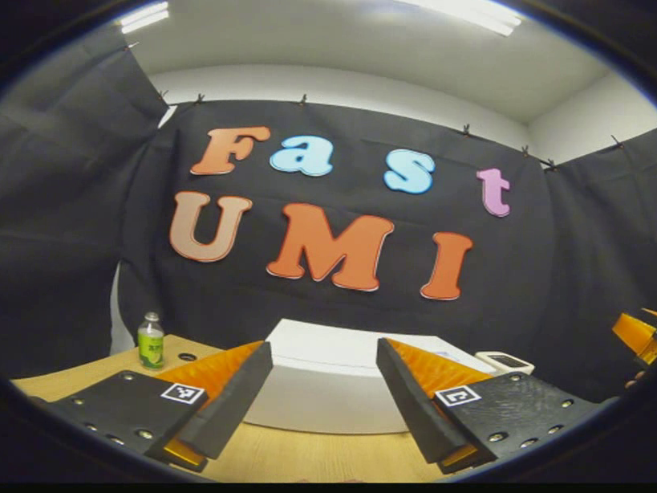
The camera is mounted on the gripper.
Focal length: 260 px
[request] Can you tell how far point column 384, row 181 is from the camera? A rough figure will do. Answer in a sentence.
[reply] Its depth is about 32 inches.
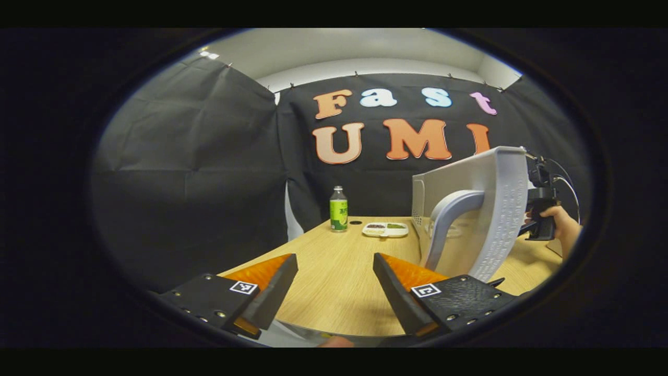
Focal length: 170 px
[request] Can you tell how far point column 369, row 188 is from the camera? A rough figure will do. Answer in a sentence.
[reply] Its depth is about 37 inches.
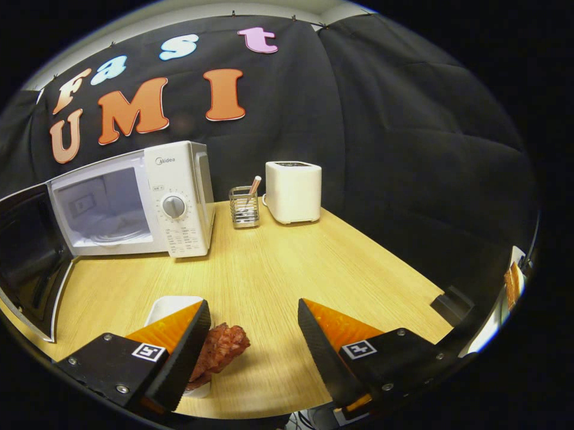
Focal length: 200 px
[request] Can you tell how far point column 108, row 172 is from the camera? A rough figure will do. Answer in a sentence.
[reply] Its depth is about 9 inches.
